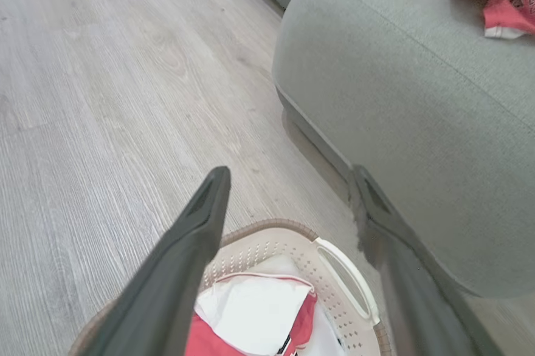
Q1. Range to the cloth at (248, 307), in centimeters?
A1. ~35.6 cm.

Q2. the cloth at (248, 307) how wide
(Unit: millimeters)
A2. ~107 mm.

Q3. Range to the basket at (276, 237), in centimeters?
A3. ~38.8 cm.

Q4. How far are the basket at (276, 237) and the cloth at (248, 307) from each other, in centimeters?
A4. ~8.7 cm.

